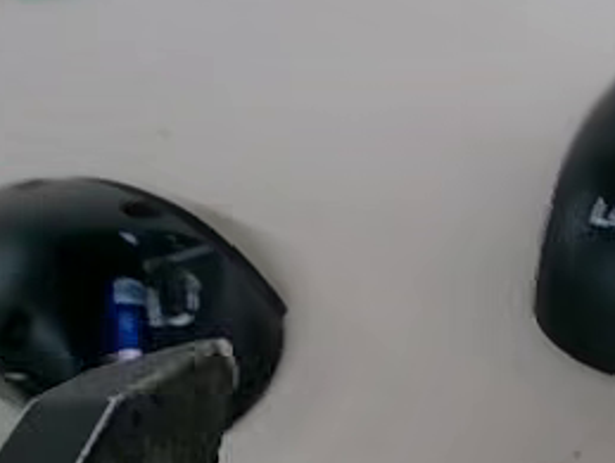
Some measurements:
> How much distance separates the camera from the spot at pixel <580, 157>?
21.1 cm
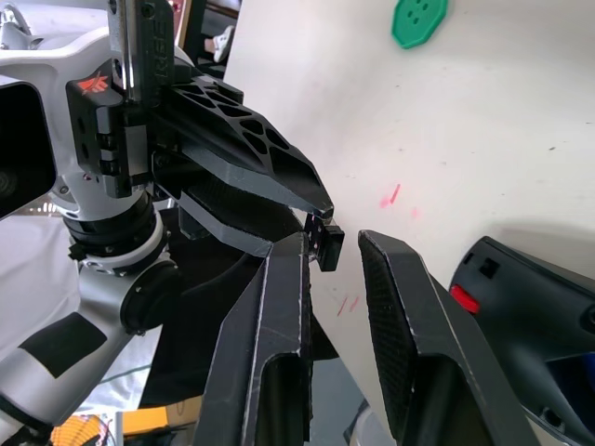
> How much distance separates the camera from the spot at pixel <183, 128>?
12.4 cm
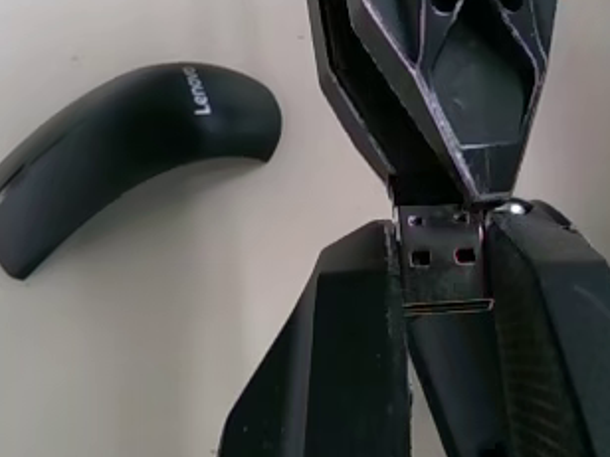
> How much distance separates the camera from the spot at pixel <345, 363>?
7.1 cm
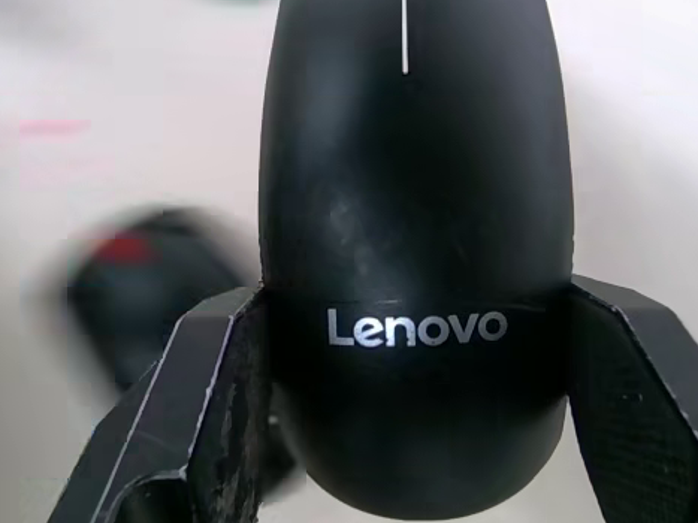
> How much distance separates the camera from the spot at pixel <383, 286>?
8.3 cm
